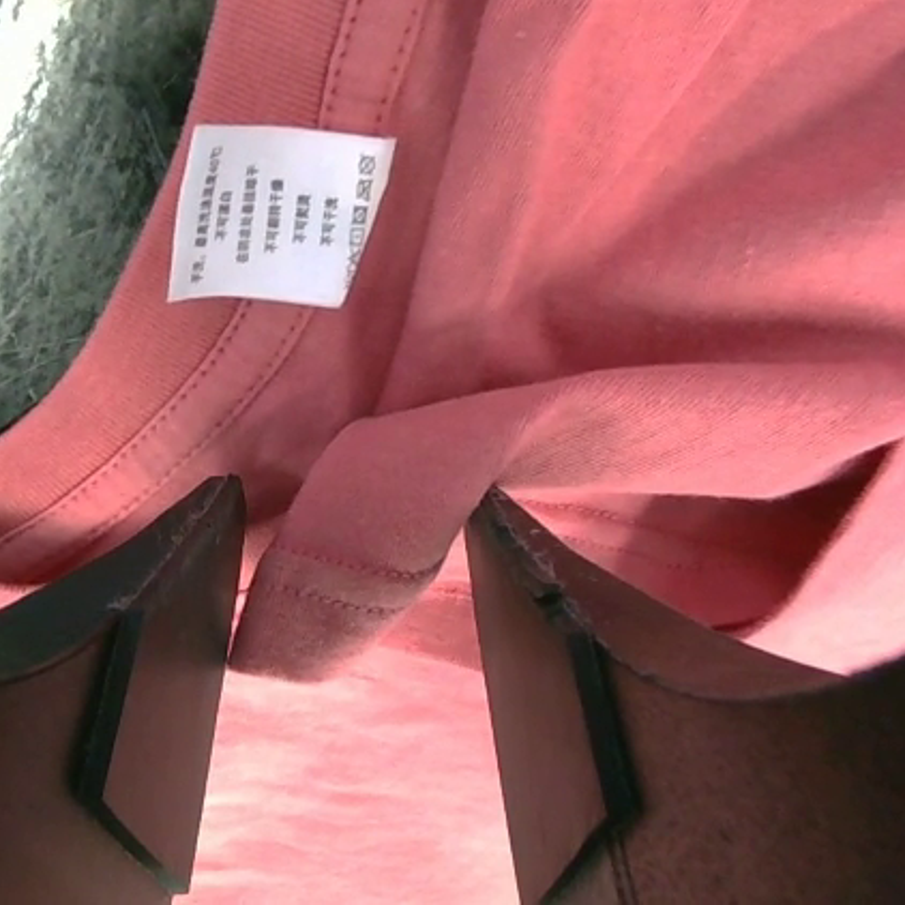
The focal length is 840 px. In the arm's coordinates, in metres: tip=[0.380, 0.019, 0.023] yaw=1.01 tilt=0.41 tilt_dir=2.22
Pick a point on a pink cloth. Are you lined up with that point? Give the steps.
Pink cloth: at (700, 288)
Where the gripper would land: (352, 506)
Error right in the image ≈ 0.054 m
Error up in the image ≈ 0.042 m
Image right, in the arm's axes = (cos(yaw), sin(yaw)) = (cos(1.01), sin(1.01)) = (0.532, 0.847)
Image up, in the arm's axes = (-sin(yaw), cos(yaw)) = (-0.847, 0.532)
Move = error right × image right + error up × image up = 0.054 × (0.532, 0.847) + 0.042 × (-0.847, 0.532) = (-0.007, 0.068) m
New position = tip + move = (0.380, 0.019) + (-0.007, 0.068) = (0.373, 0.087) m
Length of the move = √((-0.007)² + 0.068²) = 0.068 m
Lined up (within 0.02 m)? 0.068 ≥ 0.02, so no
